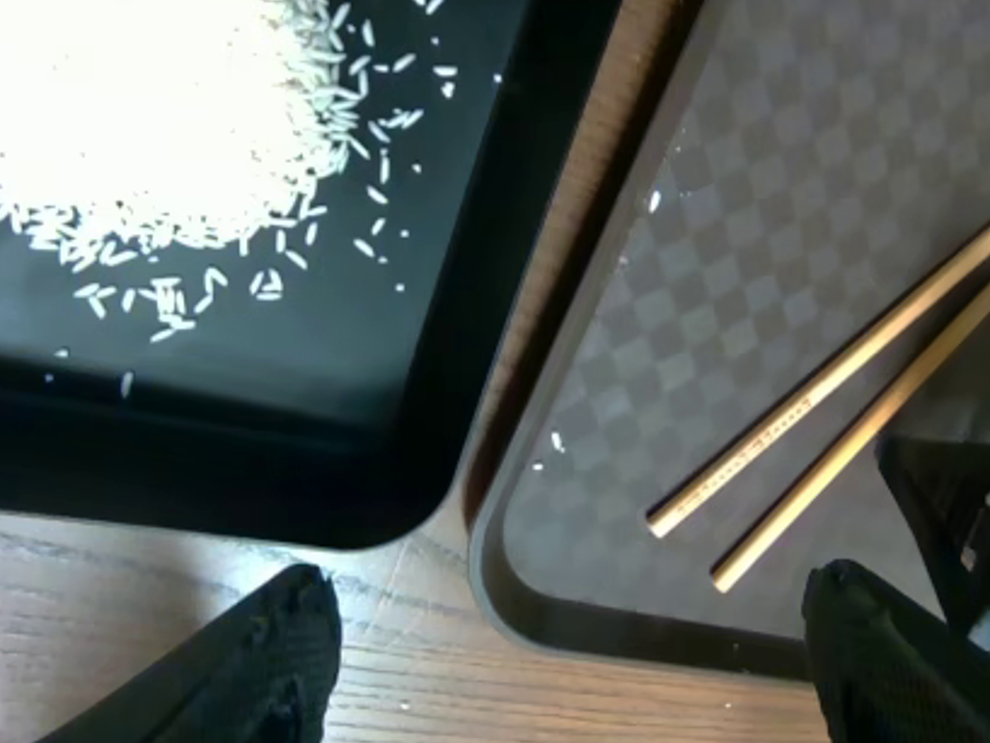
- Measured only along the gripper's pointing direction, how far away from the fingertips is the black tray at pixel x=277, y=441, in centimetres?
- 12.1cm.
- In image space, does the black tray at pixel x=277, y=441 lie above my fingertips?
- Yes.
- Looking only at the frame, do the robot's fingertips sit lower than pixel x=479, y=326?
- Yes.
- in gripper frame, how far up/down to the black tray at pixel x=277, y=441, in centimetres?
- 6.0cm down.
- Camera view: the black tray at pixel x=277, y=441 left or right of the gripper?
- Left.
